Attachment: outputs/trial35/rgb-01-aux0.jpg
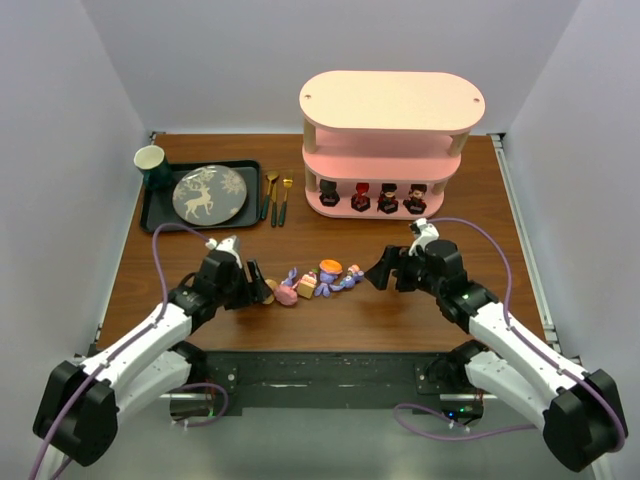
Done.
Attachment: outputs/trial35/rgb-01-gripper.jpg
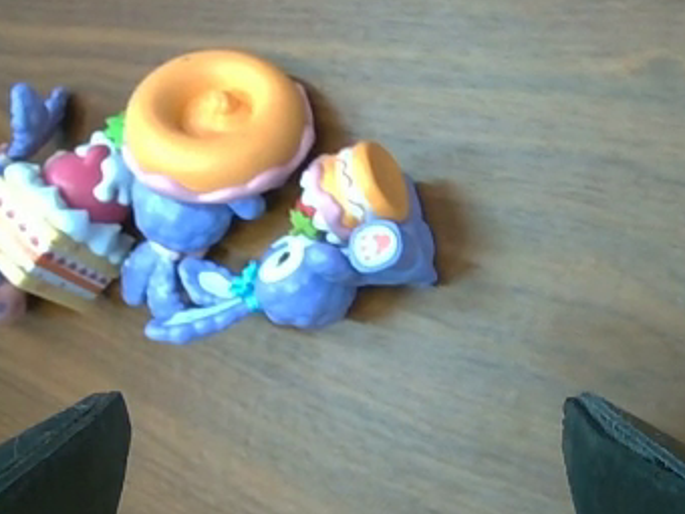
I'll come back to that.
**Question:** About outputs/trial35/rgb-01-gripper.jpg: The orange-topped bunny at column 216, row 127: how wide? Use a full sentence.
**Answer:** The orange-topped bunny at column 216, row 127 is approximately 5.9 centimetres in width.

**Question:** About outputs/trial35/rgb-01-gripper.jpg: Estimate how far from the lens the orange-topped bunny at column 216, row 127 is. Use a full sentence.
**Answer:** The camera is separated from the orange-topped bunny at column 216, row 127 by 24.9 centimetres.

